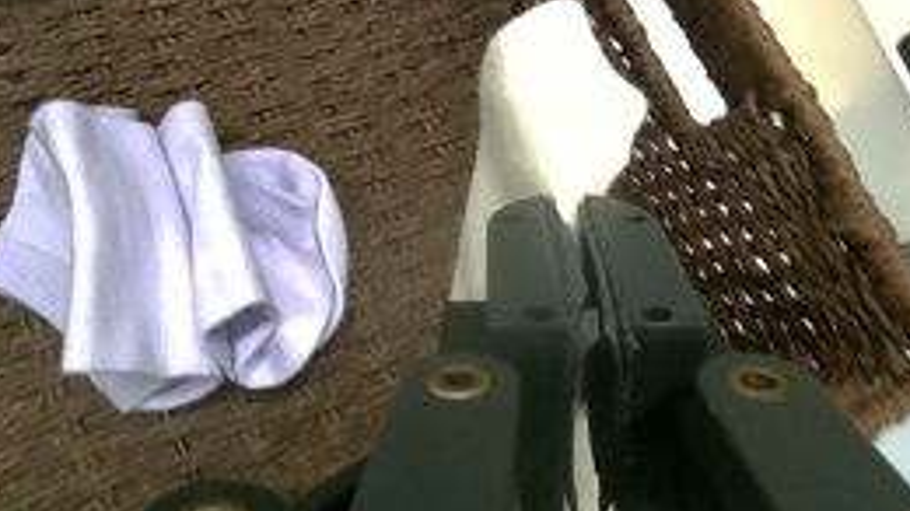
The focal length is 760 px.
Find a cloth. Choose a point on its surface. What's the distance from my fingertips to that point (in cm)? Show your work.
Where the fingertips would meet: pixel (559, 263), depth ~ 11.4 cm
Cloth: pixel (169, 246), depth ~ 22.9 cm
Forward = object depth - fingertip depth = 22.9 - 11.4 = 11.5 cm
Right of the fingertips ~ -10.8 cm
Down from the fingertips ~ 0.3 cm
Straight-line distance = sqrt(forward**2 + right**2 + down**2) = sqrt(11.5**2 + (-10.8)**2 + 0.3**2) = 15.8 cm
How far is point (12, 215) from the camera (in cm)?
24.7
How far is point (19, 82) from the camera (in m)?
0.264
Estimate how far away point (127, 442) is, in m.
0.242
